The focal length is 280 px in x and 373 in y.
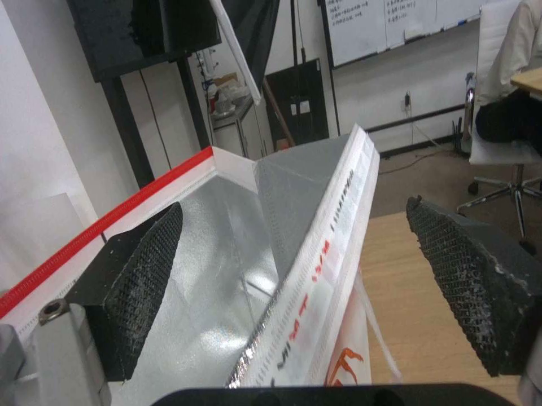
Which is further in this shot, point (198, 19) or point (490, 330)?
point (198, 19)

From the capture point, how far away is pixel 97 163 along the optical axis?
31.27 inches

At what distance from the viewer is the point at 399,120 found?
2726 mm

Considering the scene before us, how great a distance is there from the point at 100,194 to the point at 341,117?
8.034ft

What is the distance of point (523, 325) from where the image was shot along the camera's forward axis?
0.07 metres

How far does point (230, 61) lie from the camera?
2474 mm

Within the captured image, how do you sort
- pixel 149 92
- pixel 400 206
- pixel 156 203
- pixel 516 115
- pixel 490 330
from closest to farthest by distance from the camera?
pixel 490 330
pixel 156 203
pixel 149 92
pixel 516 115
pixel 400 206

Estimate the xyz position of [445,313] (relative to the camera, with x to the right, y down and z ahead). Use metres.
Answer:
(0.276, 0.128, 0.429)

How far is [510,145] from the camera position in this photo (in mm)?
1494

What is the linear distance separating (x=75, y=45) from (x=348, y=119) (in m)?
2.47

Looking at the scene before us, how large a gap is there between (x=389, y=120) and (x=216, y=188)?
280.6 cm

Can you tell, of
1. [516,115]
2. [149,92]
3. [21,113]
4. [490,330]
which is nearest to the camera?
[490,330]

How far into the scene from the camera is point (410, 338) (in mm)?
417

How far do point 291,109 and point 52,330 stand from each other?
2774 millimetres

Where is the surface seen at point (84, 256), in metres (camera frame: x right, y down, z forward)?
(-0.155, 0.032, 0.230)

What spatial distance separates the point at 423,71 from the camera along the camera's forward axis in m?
2.53

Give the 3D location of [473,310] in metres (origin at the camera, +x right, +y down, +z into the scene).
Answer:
(0.065, 0.025, 0.088)

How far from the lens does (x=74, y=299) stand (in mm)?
75

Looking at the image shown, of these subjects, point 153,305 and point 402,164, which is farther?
point 402,164

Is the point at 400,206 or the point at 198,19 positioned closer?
the point at 198,19

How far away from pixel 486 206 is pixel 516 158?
18.83 inches

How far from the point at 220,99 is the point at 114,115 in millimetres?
1066

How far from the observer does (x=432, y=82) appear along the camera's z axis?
8.373 ft
